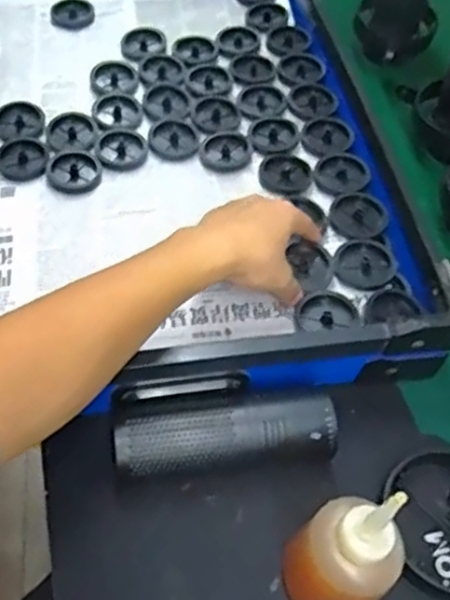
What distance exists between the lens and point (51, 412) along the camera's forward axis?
1.358ft

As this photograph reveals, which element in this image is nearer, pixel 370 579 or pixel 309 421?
pixel 370 579

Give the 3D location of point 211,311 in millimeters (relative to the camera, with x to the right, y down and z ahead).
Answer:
(-13, 9, 570)

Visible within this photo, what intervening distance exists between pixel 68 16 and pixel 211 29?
185 mm

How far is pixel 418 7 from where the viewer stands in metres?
0.795

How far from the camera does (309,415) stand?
0.505 m

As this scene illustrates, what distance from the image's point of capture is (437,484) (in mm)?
532

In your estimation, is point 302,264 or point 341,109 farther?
point 341,109

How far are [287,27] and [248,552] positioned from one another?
0.614m

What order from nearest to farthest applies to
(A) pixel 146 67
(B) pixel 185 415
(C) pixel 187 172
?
(B) pixel 185 415 < (C) pixel 187 172 < (A) pixel 146 67

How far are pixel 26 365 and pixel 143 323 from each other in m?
0.089

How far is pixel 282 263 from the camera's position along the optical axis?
0.511m

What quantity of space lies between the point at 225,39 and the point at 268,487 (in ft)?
1.773

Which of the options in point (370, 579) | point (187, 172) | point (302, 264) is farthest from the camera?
point (187, 172)

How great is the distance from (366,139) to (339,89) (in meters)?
0.099

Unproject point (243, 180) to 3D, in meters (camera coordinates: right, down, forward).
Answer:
(0.019, -0.123, 0.671)

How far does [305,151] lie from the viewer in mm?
686

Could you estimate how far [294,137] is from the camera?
2.288ft

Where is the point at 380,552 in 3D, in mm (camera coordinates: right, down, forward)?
(87, 141, 392)

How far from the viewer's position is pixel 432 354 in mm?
548

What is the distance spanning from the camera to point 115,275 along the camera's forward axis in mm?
447

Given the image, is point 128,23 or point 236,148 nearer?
point 236,148

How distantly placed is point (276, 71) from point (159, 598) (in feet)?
1.854
